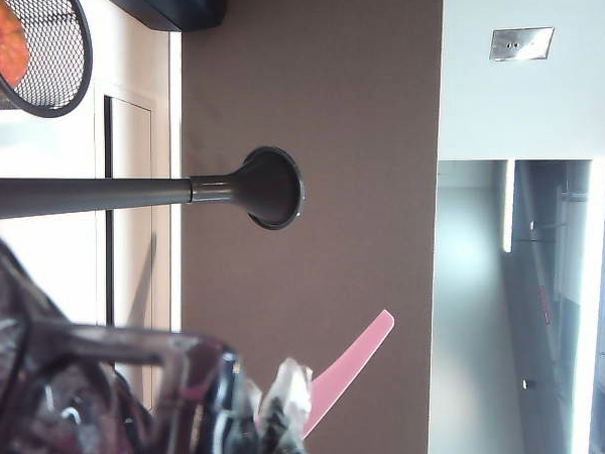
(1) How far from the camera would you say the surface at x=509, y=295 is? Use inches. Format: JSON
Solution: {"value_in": 181.0}
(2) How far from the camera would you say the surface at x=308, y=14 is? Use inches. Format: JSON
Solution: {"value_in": 21.4}
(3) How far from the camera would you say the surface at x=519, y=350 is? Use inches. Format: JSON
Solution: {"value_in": 181.8}
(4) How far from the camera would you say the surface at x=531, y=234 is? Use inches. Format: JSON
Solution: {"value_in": 177.9}
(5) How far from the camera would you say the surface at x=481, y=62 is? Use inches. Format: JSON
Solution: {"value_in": 77.9}
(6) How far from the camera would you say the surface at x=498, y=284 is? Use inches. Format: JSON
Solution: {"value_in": 181.8}
